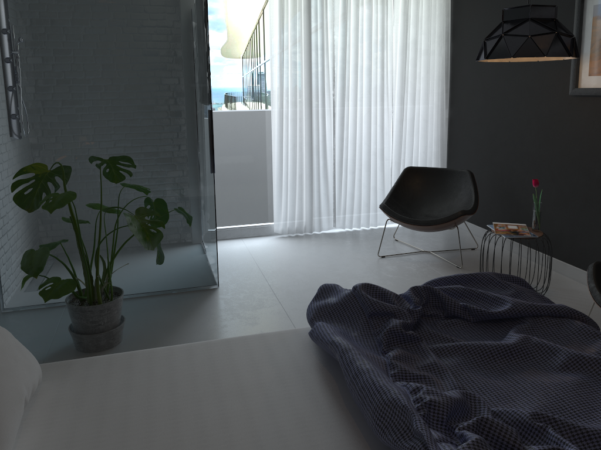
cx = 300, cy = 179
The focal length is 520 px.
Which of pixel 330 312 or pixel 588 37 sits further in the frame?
pixel 588 37

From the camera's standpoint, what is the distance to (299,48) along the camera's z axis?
187 inches

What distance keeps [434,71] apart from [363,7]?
0.96 metres

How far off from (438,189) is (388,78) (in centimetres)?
121

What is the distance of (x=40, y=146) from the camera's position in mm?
3266

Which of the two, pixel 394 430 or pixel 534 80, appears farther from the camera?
pixel 534 80

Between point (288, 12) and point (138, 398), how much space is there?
12.4 ft

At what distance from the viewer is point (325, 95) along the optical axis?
4.92 m

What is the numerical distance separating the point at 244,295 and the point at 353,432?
7.16 ft

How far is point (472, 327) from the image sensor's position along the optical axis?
6.22 feet

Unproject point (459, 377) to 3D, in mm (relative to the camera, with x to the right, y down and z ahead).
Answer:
(498, 622, 1619)

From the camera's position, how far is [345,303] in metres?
1.96

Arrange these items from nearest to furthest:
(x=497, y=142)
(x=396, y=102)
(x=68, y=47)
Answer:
(x=68, y=47)
(x=497, y=142)
(x=396, y=102)

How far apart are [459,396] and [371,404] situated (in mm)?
257

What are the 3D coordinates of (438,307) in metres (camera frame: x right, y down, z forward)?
(0.53, 0.49, 1.98)

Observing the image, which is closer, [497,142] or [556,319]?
[556,319]

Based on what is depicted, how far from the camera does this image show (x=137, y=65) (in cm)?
334

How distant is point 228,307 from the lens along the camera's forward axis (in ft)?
11.1

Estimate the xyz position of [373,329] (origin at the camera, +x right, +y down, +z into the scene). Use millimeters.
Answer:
(260, 535, 1843)

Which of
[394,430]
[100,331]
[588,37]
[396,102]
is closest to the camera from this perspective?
[394,430]

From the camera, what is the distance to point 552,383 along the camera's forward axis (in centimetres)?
153

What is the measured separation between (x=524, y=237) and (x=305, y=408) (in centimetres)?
229

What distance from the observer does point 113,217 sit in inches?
136
